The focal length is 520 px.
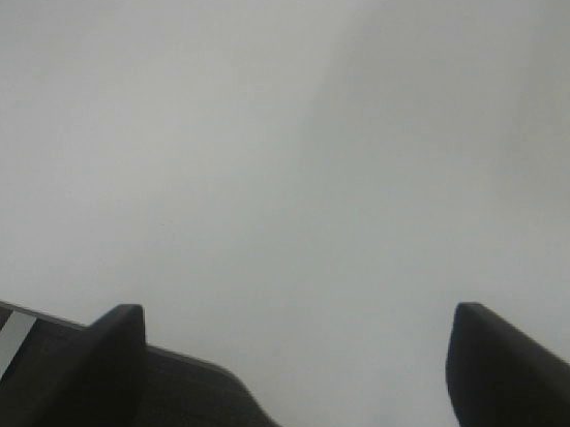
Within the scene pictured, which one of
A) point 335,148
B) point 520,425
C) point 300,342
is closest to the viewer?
point 520,425

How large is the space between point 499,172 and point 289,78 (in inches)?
7.89

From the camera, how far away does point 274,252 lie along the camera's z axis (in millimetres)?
381

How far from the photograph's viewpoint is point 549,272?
0.359 meters

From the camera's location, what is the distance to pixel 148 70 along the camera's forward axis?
19.22 inches

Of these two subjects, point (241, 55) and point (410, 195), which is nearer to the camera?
point (410, 195)

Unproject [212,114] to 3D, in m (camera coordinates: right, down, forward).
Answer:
(-0.064, -0.087, 0.456)

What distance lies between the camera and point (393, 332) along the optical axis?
344 millimetres

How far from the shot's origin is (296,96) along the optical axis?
18.13 inches

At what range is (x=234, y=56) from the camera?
1.614 ft

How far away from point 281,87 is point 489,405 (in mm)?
399

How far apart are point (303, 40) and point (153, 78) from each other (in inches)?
5.75

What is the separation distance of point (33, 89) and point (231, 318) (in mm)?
297

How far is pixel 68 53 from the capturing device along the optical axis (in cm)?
50.7

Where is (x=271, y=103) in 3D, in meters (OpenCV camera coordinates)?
(-0.012, -0.097, 0.458)

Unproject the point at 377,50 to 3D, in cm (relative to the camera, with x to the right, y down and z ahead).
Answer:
(8.7, -15.4, 48.5)

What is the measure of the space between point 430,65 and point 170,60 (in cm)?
24.3

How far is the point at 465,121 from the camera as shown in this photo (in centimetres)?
43.4

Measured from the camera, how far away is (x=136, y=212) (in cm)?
40.7

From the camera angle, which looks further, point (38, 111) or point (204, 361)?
point (38, 111)

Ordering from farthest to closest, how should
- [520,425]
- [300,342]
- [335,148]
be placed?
[335,148] → [300,342] → [520,425]

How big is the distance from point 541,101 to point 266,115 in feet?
0.775

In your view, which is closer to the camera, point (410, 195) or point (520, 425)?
point (520, 425)
